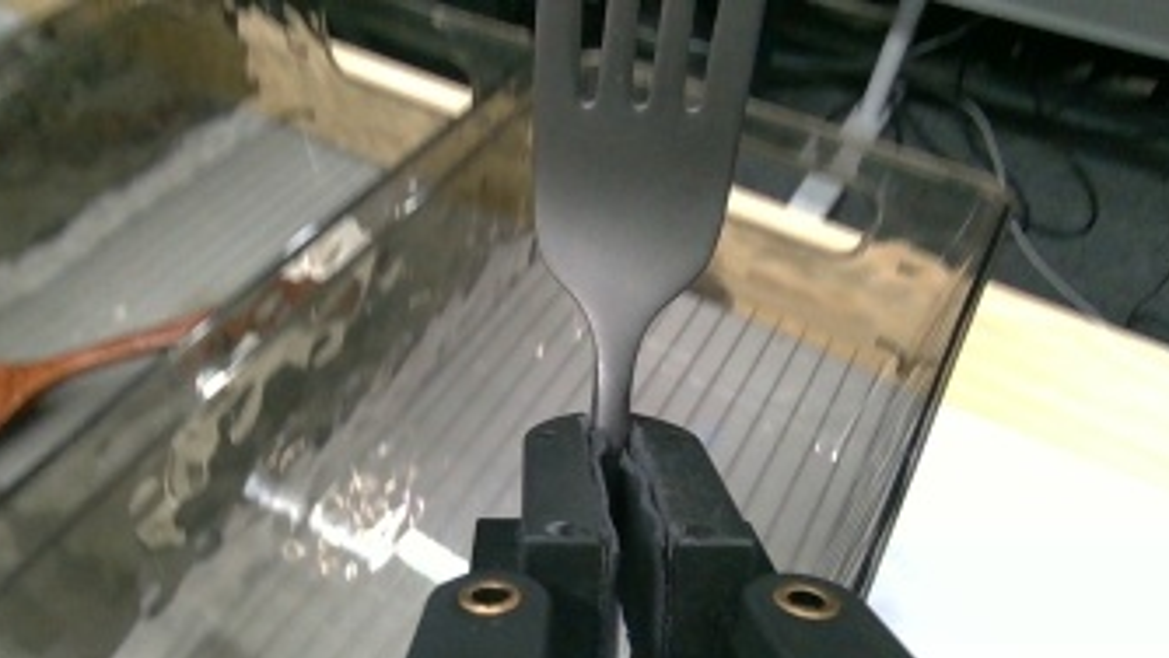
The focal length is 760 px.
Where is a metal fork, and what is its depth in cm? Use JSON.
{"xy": [635, 180], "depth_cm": 8.1}
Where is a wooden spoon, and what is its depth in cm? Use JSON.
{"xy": [1, 393], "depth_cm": 26.2}
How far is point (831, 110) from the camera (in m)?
1.442
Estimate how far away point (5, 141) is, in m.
0.293
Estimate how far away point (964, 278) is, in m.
0.235
